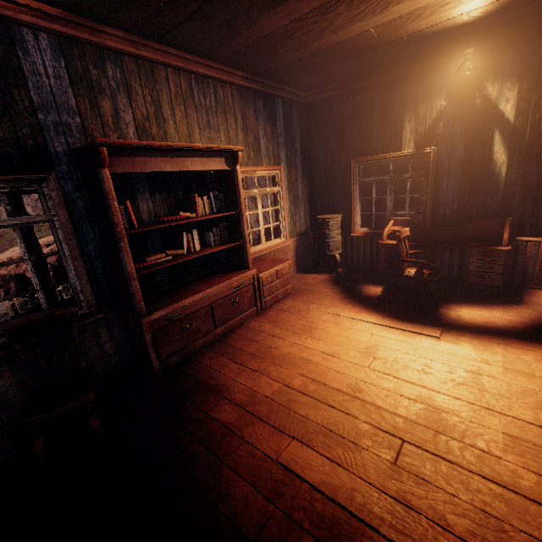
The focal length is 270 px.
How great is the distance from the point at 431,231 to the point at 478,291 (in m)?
1.30

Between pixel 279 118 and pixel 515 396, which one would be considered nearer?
pixel 515 396

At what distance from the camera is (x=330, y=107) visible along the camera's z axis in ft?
19.1

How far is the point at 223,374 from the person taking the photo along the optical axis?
3262mm

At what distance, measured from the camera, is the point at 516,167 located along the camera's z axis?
14.2 feet

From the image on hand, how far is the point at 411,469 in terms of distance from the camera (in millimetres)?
2018

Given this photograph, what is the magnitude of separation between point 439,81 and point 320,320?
14.8 ft

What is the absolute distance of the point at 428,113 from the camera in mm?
4828

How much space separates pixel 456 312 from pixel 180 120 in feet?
16.3

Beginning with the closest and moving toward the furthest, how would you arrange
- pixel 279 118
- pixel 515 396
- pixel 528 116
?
pixel 515 396 < pixel 528 116 < pixel 279 118

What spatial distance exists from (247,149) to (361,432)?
4.63m

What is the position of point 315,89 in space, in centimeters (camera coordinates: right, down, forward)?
(95, -388, 579)

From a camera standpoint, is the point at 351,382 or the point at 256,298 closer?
the point at 351,382

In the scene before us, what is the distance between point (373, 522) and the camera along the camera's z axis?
5.66 feet

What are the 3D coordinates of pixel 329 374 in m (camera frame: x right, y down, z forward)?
(0.66, 1.18, 3.08)

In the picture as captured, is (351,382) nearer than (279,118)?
Yes

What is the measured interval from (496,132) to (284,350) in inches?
190

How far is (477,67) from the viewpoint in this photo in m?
4.28

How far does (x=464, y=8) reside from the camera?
335 cm

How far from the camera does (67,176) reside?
2.95 metres

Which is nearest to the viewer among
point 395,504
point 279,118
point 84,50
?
point 395,504

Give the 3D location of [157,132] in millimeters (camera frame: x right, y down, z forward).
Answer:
(-1525, -1867, 3654)

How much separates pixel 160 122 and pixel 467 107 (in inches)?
192
